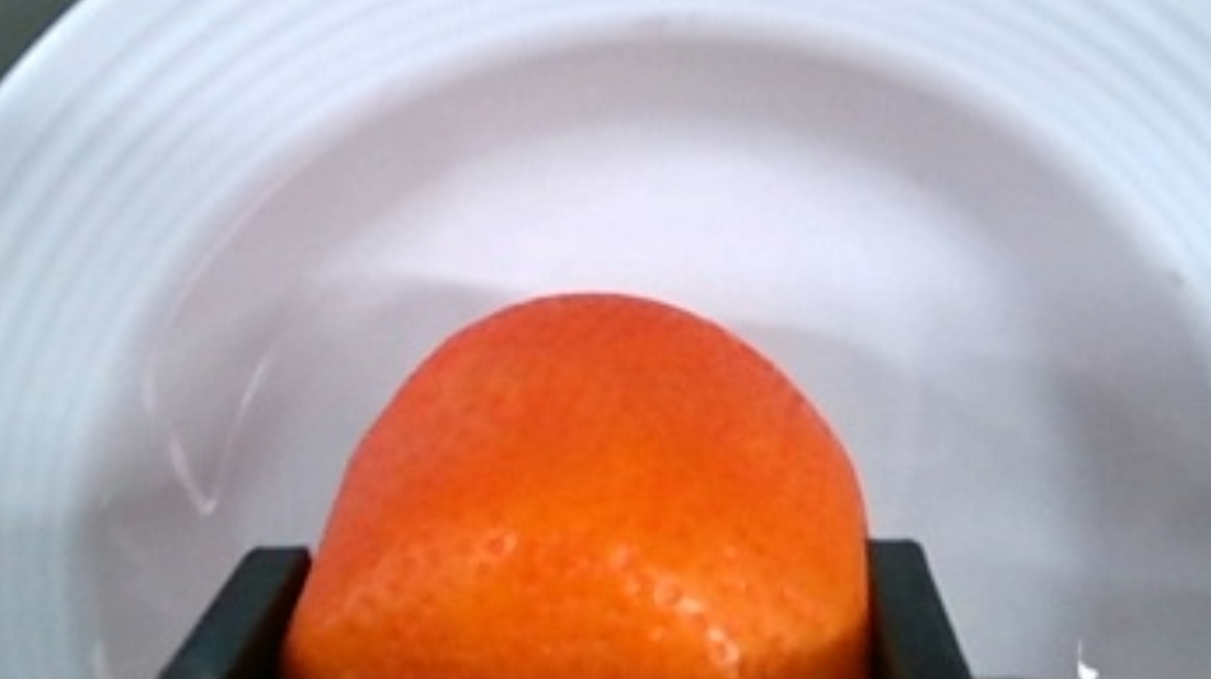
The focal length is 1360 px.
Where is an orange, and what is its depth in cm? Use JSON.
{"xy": [579, 663], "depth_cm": 12.3}
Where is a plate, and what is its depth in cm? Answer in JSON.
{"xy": [820, 68], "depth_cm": 18.0}
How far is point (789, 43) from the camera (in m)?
0.178
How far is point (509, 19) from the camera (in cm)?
17.2
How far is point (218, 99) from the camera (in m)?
0.169
